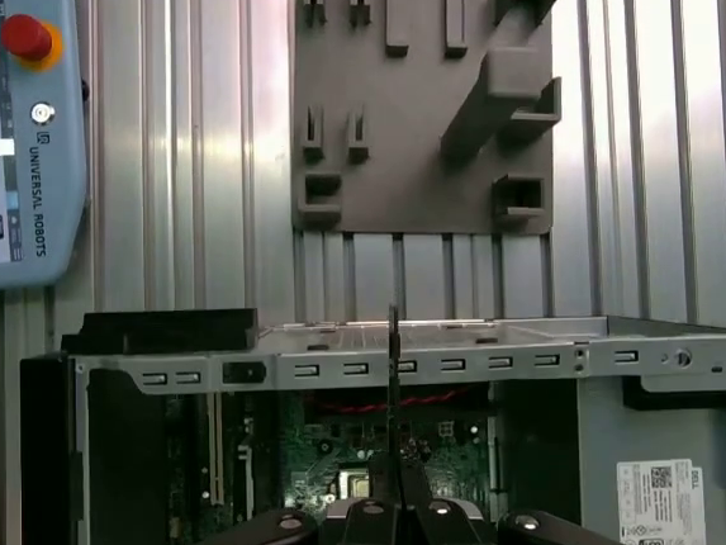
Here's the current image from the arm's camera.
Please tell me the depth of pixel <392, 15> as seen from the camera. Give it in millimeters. 391 millimeters.
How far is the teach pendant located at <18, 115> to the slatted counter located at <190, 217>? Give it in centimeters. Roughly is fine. 14 centimeters.
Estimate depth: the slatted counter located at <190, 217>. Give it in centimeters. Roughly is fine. 40 centimeters.
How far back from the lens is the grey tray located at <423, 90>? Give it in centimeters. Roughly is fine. 40 centimeters.
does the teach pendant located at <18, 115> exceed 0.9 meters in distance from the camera Nope.
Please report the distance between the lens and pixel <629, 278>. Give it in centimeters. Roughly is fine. 40 centimeters.
